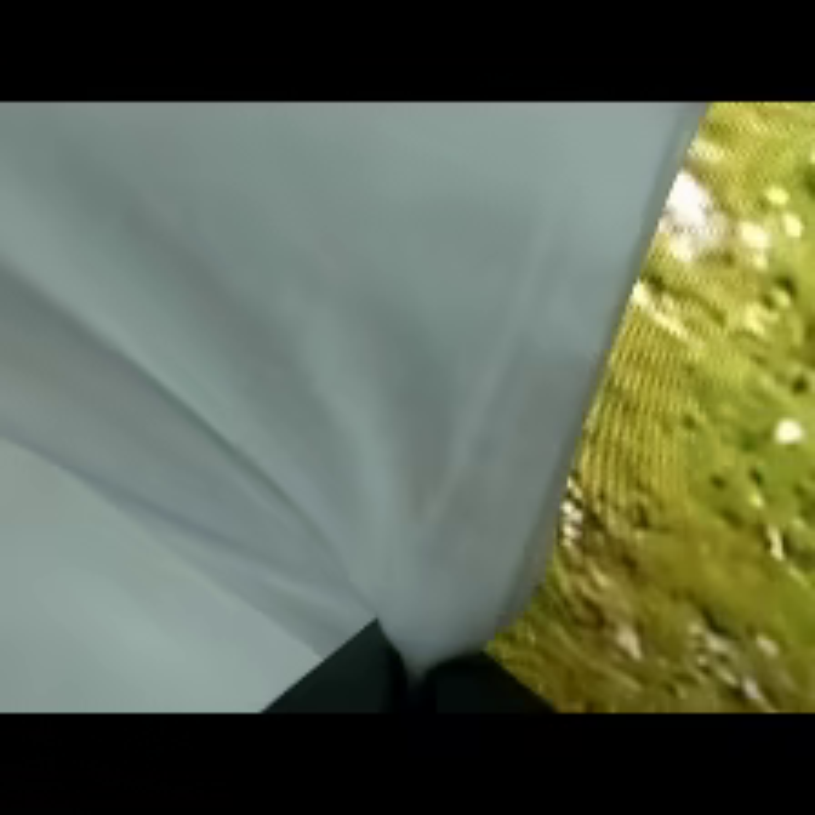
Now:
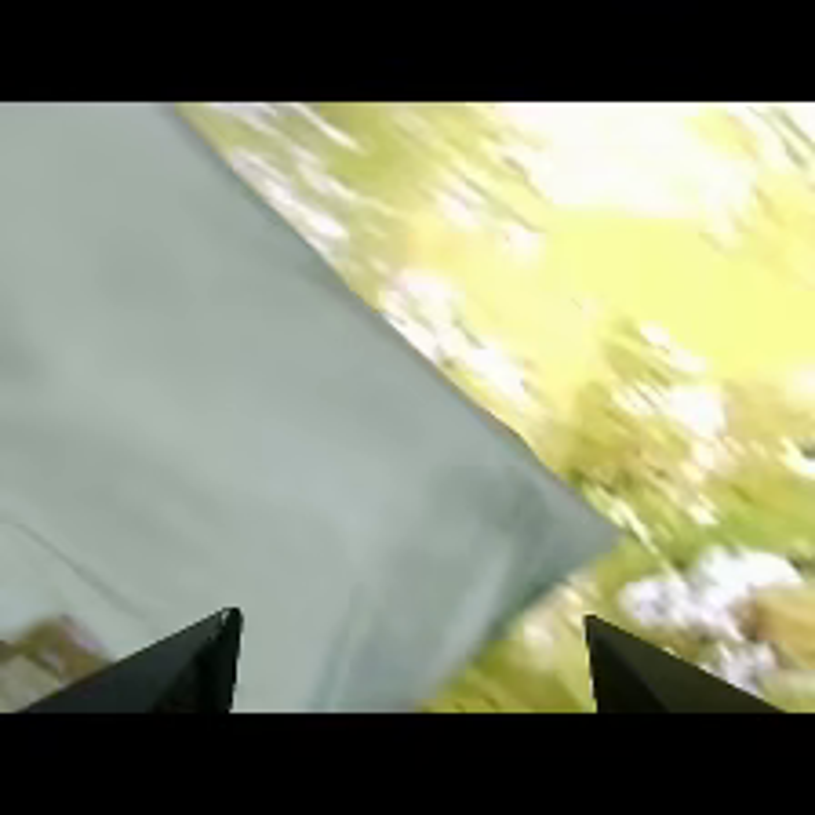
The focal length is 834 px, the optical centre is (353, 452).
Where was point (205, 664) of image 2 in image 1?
on the gripper
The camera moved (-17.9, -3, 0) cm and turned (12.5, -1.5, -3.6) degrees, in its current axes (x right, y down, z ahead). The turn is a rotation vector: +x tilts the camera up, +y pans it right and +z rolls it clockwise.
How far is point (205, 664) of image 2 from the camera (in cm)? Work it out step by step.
In image 1: it moves with the camera, so can't triangulate
Depth by eye: about 17.1 cm
